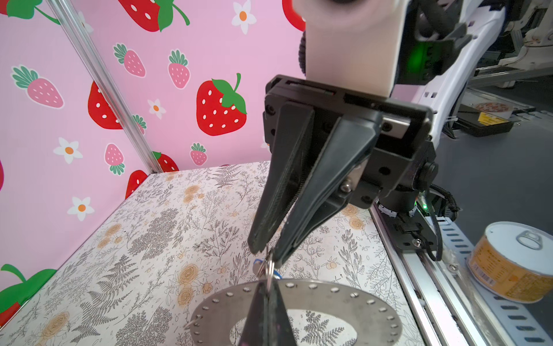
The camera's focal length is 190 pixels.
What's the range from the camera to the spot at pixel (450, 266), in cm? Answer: 30 centimeters.
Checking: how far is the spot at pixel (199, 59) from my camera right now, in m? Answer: The camera is 0.56 meters from the spot at pixel (199, 59).
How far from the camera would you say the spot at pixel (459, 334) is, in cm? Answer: About 24 centimeters from the camera.
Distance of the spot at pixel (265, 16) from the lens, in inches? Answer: I'd estimate 19 inches.
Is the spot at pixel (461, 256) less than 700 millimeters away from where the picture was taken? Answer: yes
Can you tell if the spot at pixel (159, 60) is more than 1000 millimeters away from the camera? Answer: no
